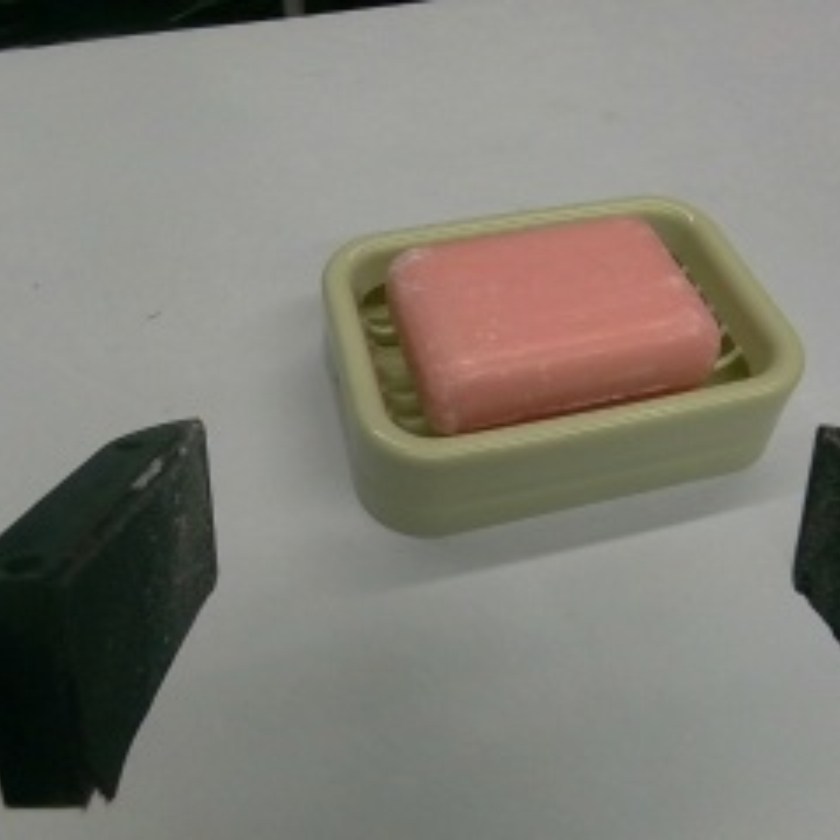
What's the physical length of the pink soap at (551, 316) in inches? About 3.0 inches.
